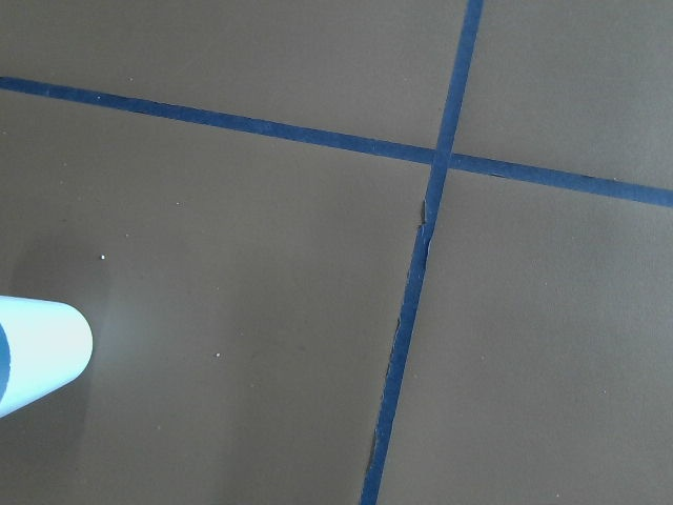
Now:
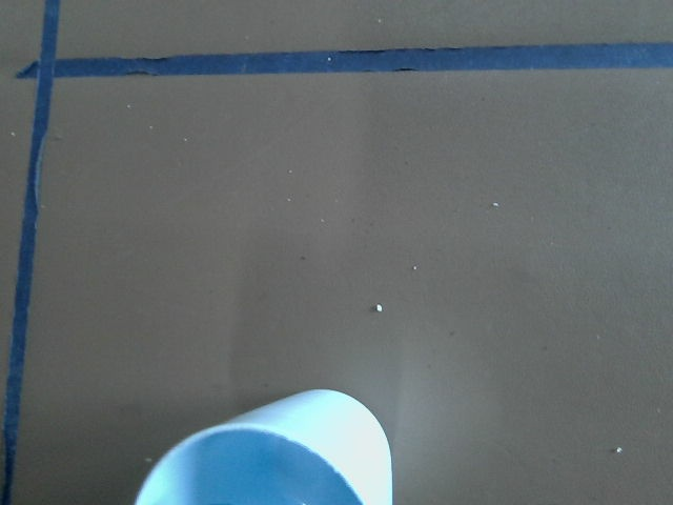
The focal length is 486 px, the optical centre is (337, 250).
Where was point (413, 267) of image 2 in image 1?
[126, 234]
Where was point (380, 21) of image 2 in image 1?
[131, 79]
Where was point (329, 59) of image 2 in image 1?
[98, 97]
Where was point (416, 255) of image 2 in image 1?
[129, 227]
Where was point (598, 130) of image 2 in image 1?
[238, 168]
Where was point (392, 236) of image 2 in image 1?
[118, 213]
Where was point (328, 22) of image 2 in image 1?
[102, 74]
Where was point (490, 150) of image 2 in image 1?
[180, 170]
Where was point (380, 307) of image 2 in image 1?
[103, 257]
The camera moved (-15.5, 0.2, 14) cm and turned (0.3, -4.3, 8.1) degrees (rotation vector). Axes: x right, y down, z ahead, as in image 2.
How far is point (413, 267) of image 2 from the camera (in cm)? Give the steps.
Match in image 1: (126, 234)
Lens distortion: small
Corrected for the turn = (126, 234) rotated by (-0.3, 4.3, -8.1) degrees = (168, 263)
Disparity in x = 168 - 413 = -245 px
Pixels from centre = 168 - 337 = -169 px
Depth = (focal length * move right - pixels from centre * move ahead) / disparity = (486 * (-15.5) - (-169) * 14) / (-245) = (-7533 - (-2366)) / (-245) = -5167 / (-245) = 21.1 cm
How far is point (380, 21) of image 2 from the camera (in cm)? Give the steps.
Match in image 1: (131, 79)
Lens distortion: small
Corrected for the turn = (131, 79) rotated by (-0.3, 4.3, -8.1) degrees = (152, 114)
Disparity in x = 152 - 380 = -228 px
Pixels from centre = 152 - 337 = -185 px
Depth = (focal length * move right - pixels from centre * move ahead) / disparity = (486 * (-15.5) - (-185) * 14) / (-228) = (-7533 - (-2590)) / (-228) = -4943 / (-228) = 21.7 cm
